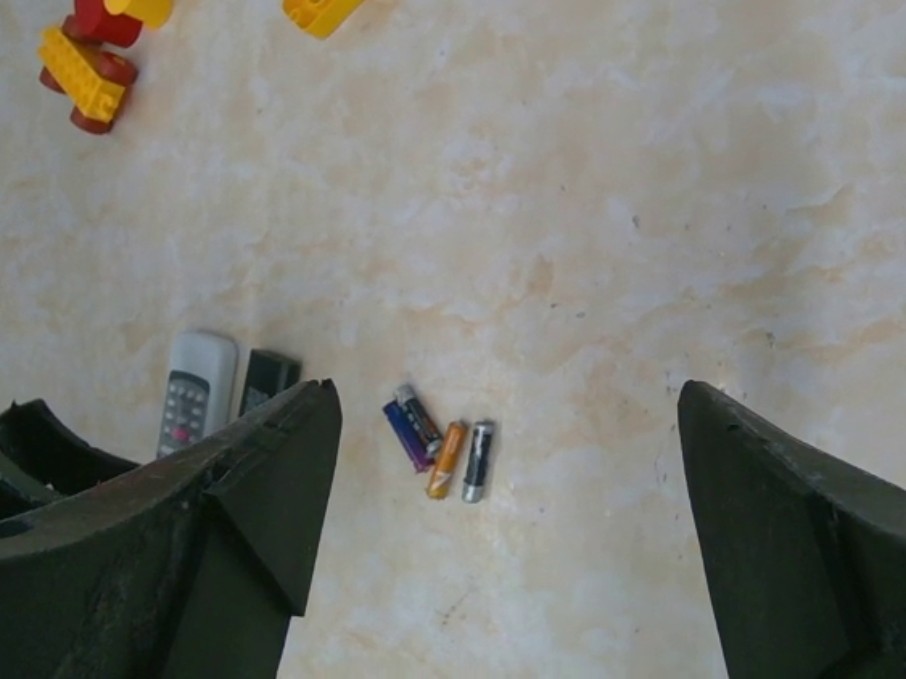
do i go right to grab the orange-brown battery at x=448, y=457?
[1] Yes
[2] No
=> [2] No
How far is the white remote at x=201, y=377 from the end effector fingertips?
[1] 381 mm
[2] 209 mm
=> [1] 381 mm
